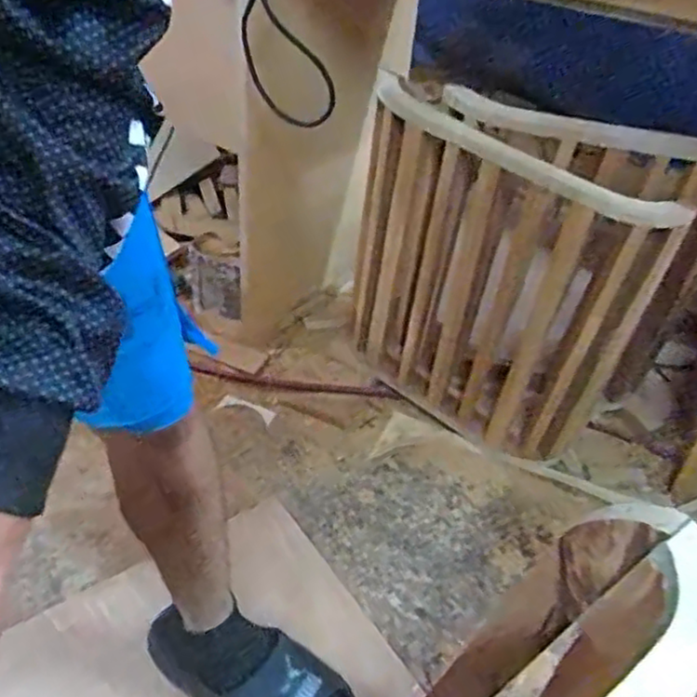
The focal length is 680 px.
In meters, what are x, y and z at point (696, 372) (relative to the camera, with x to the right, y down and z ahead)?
(0.644, 0.043, 1.254)

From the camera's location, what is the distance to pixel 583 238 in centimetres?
86.4

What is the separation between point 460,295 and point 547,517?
1.251 ft

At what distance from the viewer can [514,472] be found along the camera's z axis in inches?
46.10

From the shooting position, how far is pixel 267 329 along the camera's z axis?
1.368 m

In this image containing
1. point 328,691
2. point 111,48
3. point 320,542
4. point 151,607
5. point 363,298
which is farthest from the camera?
point 363,298

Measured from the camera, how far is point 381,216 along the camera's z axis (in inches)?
39.38

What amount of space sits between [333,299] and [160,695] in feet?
2.506

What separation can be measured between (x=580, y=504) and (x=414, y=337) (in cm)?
37.3

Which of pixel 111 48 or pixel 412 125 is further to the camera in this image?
pixel 412 125

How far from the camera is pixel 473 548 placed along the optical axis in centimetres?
103.0

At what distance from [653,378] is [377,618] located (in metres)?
0.761

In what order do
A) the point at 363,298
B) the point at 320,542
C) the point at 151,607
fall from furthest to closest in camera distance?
the point at 363,298 → the point at 320,542 → the point at 151,607

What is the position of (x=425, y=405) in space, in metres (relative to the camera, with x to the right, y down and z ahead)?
(0.136, 0.097, 1.195)

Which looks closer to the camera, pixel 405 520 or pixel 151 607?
pixel 151 607

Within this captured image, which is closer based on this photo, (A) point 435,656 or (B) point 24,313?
(B) point 24,313

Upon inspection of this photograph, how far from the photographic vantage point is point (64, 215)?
268 mm

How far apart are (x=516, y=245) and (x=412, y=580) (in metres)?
0.490

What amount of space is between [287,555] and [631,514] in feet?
2.047

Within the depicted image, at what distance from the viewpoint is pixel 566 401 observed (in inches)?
41.79

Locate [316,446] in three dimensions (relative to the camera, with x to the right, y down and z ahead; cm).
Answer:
(-5.2, 16.2, 115.8)

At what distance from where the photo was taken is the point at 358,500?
1081mm

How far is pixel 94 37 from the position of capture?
25.8 cm
